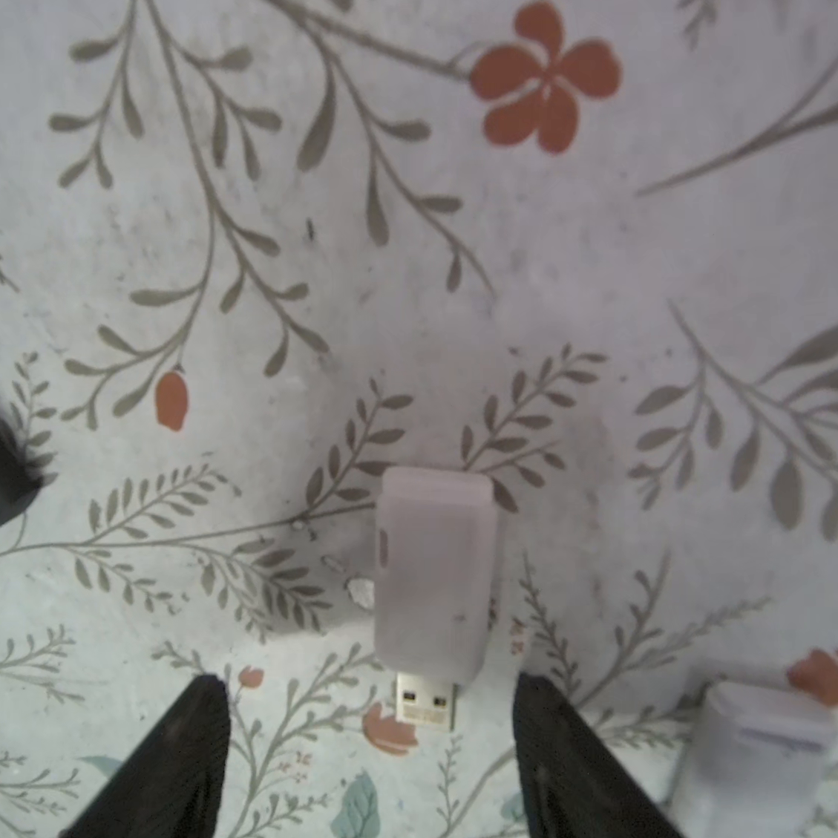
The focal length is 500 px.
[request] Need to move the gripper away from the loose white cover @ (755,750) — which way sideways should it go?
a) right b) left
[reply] b) left
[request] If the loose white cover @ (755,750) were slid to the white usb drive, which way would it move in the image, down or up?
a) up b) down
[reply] a) up
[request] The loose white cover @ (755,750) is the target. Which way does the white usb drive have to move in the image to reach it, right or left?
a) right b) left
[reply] a) right
